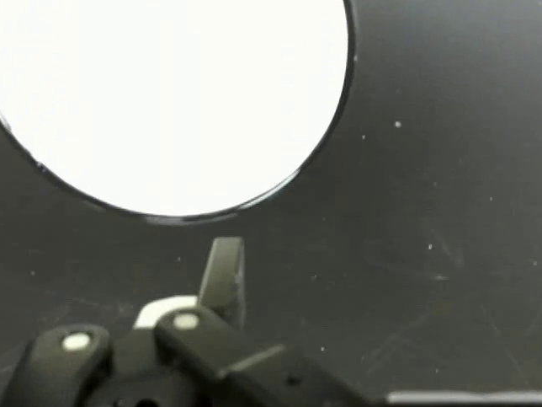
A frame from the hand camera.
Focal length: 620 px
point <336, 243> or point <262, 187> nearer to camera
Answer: point <262, 187>
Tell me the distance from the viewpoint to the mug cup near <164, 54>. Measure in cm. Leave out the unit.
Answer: 15.4
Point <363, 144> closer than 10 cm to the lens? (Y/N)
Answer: N
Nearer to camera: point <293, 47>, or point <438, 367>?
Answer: point <293, 47>
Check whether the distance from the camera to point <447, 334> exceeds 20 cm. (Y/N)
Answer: Y
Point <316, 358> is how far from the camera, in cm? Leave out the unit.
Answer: 29.9
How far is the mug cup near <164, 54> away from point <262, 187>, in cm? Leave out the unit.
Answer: 4.3
